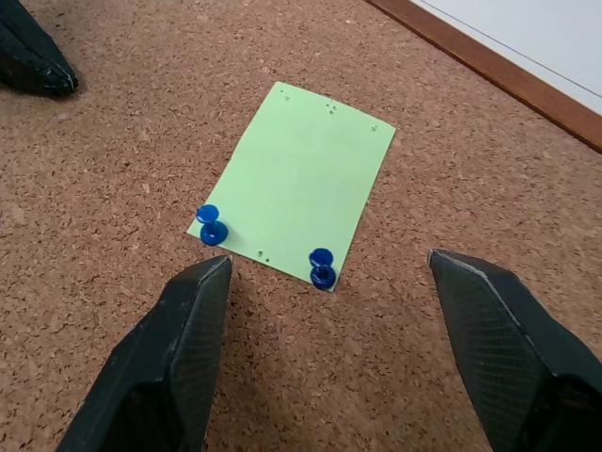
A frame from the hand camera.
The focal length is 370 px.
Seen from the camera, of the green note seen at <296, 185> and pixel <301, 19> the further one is pixel <301, 19>.
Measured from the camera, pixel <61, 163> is 0.130 m away.
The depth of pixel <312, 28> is 0.180 m.
